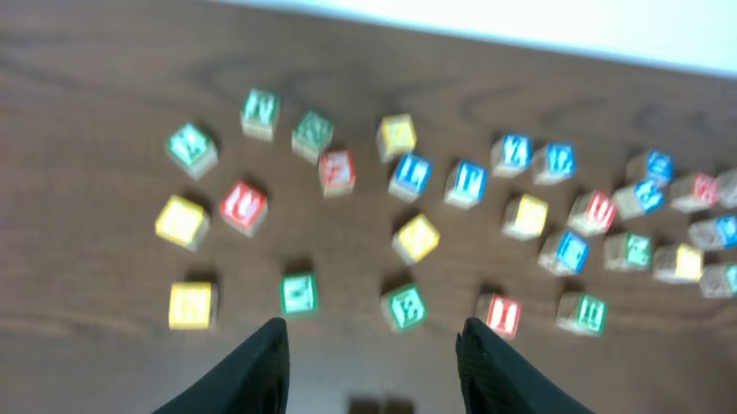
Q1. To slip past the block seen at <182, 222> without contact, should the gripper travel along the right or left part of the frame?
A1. right

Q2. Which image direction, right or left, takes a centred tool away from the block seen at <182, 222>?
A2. right

